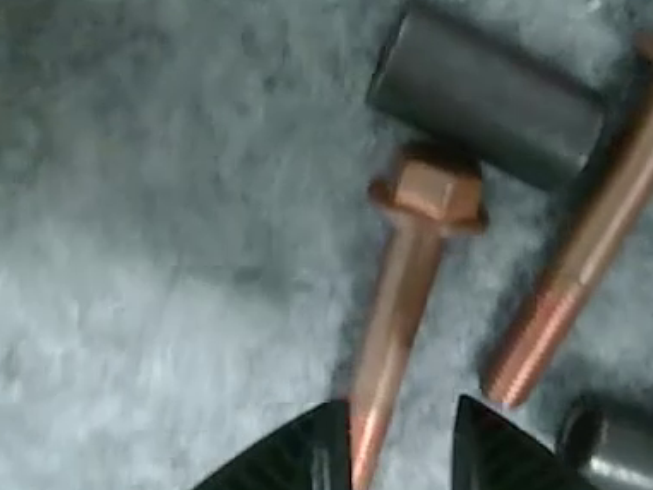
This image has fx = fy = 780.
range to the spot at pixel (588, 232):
13 centimetres
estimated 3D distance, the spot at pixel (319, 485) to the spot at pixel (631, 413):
6 centimetres
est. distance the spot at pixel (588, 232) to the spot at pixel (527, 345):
2 centimetres
